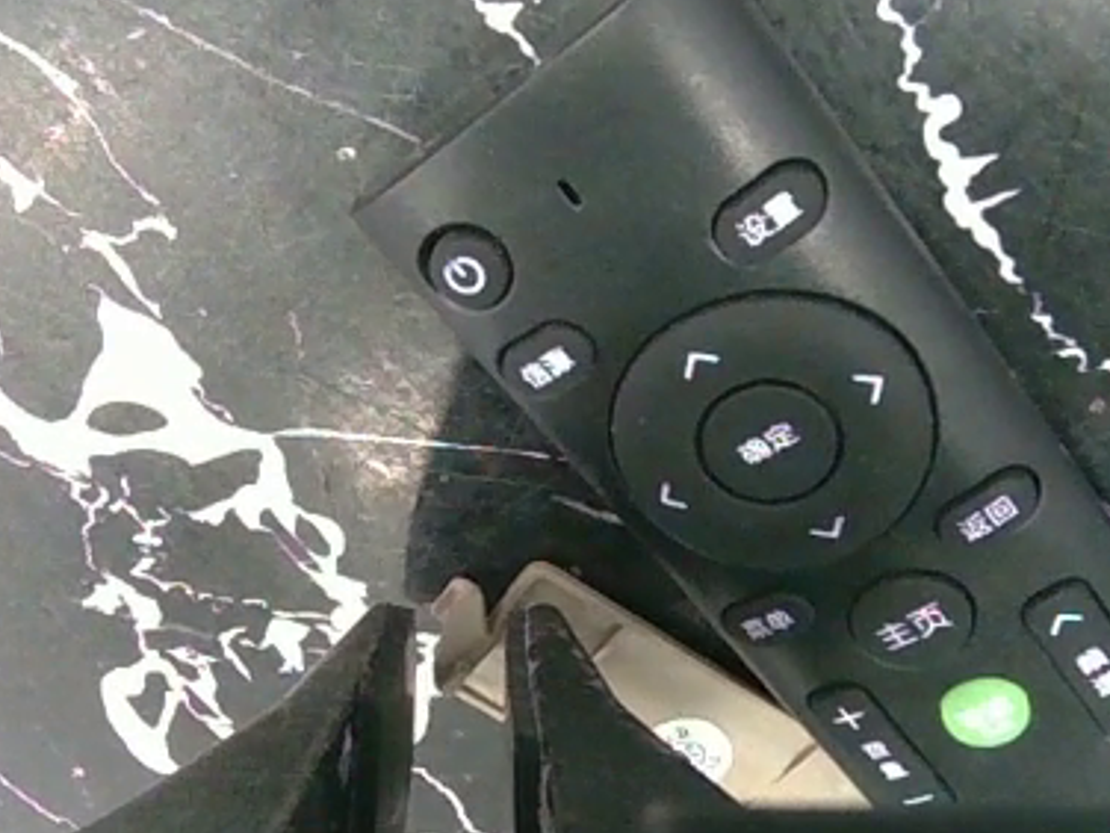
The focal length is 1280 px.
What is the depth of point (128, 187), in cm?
13.1
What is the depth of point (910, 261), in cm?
11.1
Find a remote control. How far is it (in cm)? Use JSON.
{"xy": [659, 249], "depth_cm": 11.0}
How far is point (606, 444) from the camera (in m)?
0.124
